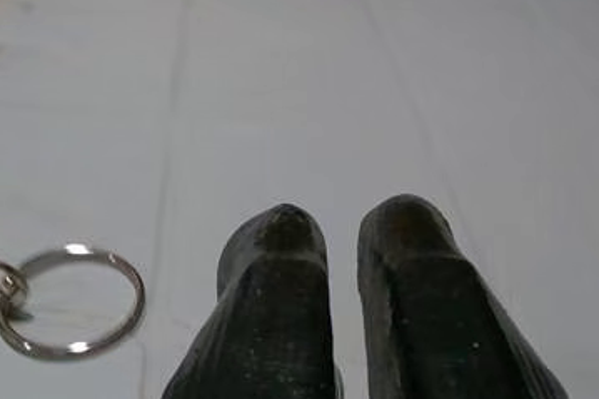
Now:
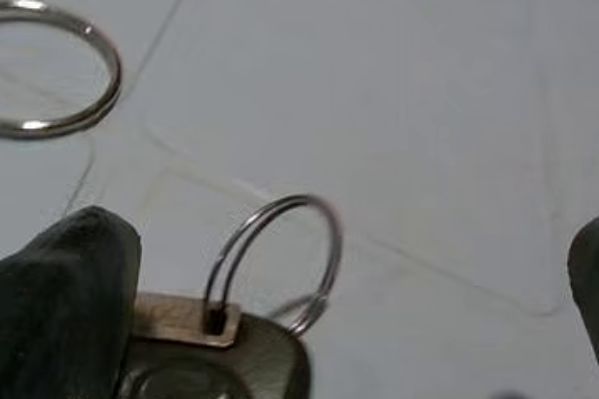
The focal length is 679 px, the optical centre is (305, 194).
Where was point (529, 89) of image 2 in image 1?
[451, 191]
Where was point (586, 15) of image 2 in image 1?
[480, 114]
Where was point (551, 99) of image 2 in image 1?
[470, 193]
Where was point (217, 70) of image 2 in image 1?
[212, 256]
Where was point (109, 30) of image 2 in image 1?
[123, 251]
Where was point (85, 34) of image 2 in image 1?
[109, 260]
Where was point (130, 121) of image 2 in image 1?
[161, 316]
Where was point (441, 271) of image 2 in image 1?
hidden
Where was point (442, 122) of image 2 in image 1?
hidden
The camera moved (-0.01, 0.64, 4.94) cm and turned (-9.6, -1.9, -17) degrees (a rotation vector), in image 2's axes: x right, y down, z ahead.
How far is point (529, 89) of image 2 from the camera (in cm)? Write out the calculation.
In image 1: (451, 191)
Lens distortion: small
Corrected for the turn = (451, 191) rotated by (9.6, 1.9, 17) degrees = (487, 125)
Shift in x = 487 − 529 = -42 px
Pixels from centre = 487 − 305 = 182 px
Depth = (focal length × move right − pixels from centre × move ahead) / shift = (679 × (-0.01) − 182 × 4.94) / (-42) = (-6.79 − 899.08) / (-42) = -905.87 / (-42) = 21.6 cm
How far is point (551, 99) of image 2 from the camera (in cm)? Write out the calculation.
In image 1: (470, 193)
Lens distortion: small
Corrected for the turn = (470, 193) rotated by (9.6, 1.9, 17) degrees = (505, 132)
Shift in x = 505 − 551 = -46 px
Pixels from centre = 505 − 305 = 200 px
Depth = (focal length × move right − pixels from centre × move ahead) / shift = (679 × (-0.01) − 200 × 4.94) / (-46) = (-6.79 − 988) / (-46) = -994.79 / (-46) = 21.6 cm
